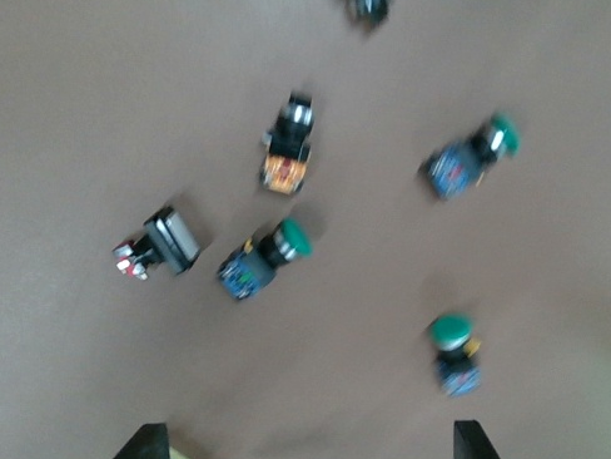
What depth would a depth sensor at the camera report for the spot at (x=18, y=267)? (in inches) No need to be exact. Use a full sentence.
The range from the camera to the spot at (x=18, y=267) is 17 inches.
What depth would a depth sensor at the camera report for the spot at (x=486, y=152)? (in inches) No need to be exact. Use a full sentence.
The range from the camera to the spot at (x=486, y=152) is 16 inches.
What depth would a depth sensor at the camera report for the spot at (x=323, y=263)? (in inches) No need to be exact. Use a full sentence.
The range from the camera to the spot at (x=323, y=263) is 18 inches.
What depth would a depth sensor at the camera report for the spot at (x=79, y=309)? (in inches) No need to be exact. Use a full sentence.
The range from the camera to the spot at (x=79, y=309) is 17 inches.
